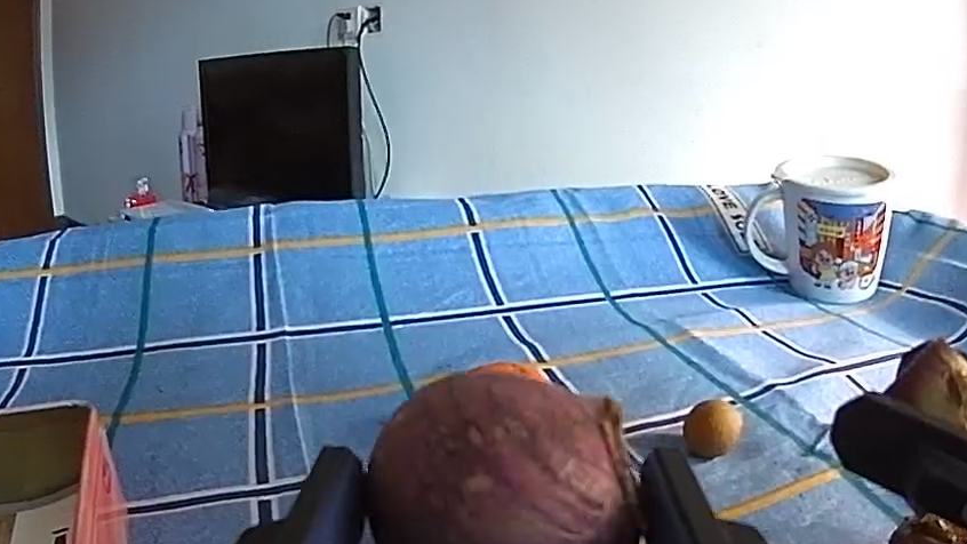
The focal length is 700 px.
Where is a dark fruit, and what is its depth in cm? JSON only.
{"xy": [504, 522], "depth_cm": 9.7}
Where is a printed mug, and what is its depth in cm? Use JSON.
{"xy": [834, 198], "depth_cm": 45.5}
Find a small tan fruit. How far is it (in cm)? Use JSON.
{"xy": [713, 424], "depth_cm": 29.1}
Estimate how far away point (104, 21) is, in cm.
290.4
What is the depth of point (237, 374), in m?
0.369
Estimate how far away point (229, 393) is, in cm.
34.7
